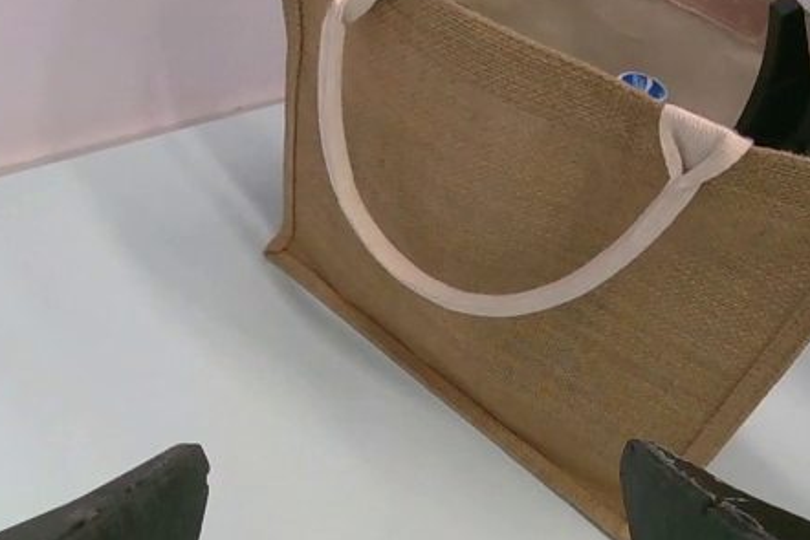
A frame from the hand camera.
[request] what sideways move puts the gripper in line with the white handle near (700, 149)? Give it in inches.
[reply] Approximately 4.2 in right.
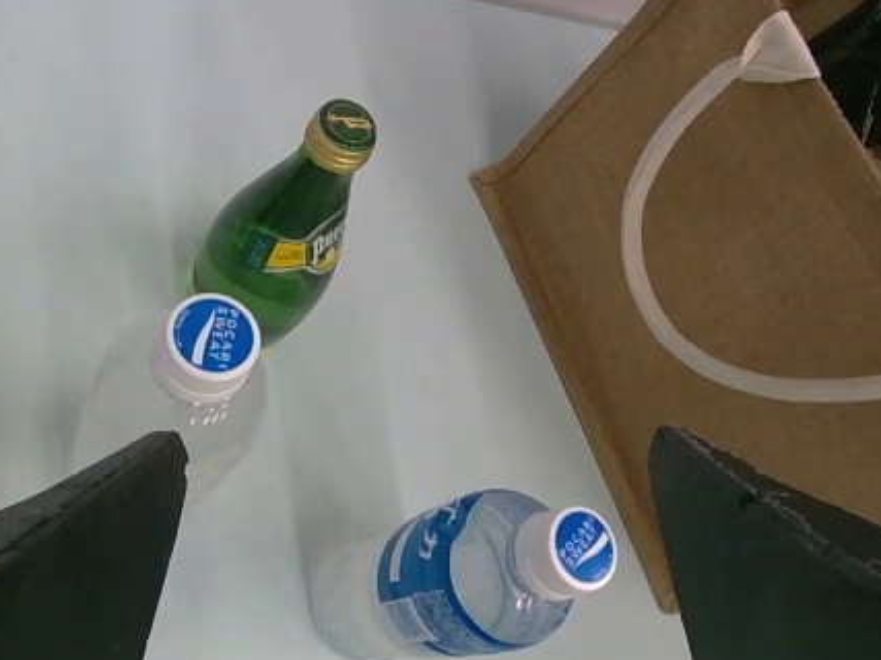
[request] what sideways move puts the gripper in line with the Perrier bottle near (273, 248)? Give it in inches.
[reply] Approximately 2.7 in left.
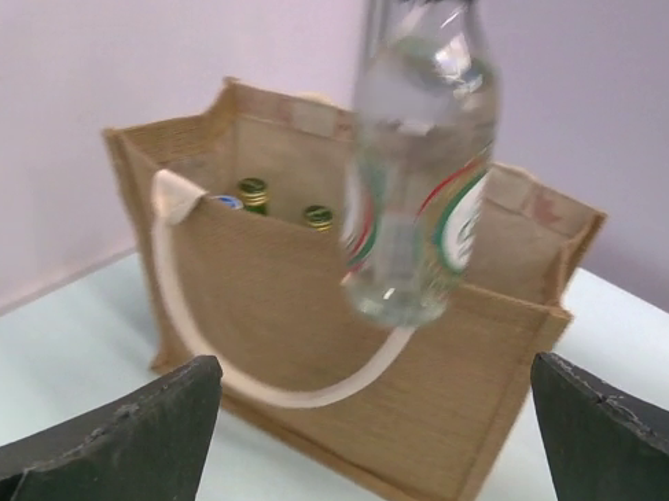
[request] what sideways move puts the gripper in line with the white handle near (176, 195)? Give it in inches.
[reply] Approximately 5.1 in left.
